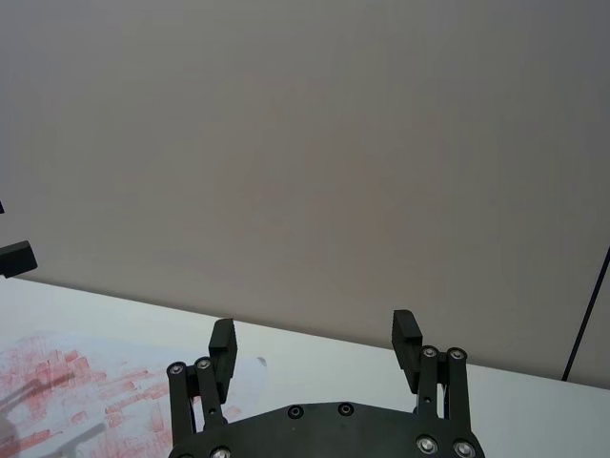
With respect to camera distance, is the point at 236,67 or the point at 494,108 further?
the point at 236,67

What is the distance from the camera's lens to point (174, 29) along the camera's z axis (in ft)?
1.165

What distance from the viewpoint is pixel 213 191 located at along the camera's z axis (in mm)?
418

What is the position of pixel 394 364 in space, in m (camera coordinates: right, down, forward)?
(0.098, 0.148, 0.407)

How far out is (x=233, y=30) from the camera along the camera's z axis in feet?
1.115

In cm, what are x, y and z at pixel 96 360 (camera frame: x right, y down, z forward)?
(-22.7, 14.3, 40.7)

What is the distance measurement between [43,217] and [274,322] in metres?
0.350

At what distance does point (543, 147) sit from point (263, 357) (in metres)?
0.339

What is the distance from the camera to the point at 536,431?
330mm

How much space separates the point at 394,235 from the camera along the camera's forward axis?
377mm

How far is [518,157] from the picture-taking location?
1.033 ft

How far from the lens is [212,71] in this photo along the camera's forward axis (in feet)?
1.186

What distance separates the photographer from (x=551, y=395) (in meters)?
0.366

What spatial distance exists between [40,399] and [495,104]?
490mm

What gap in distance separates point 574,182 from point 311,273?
262 millimetres

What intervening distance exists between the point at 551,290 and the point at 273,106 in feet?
1.042

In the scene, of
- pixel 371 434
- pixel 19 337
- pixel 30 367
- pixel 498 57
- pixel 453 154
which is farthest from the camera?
pixel 19 337

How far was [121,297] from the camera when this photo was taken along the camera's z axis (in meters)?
0.535

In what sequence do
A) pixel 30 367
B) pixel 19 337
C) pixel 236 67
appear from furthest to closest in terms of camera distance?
pixel 19 337, pixel 30 367, pixel 236 67

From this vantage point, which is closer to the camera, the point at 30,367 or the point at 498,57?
the point at 498,57

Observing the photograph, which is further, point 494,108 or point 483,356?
point 483,356

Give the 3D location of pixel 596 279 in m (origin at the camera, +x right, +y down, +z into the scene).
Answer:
(0.265, 0.045, 0.337)

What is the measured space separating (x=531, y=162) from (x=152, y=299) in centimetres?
47.3
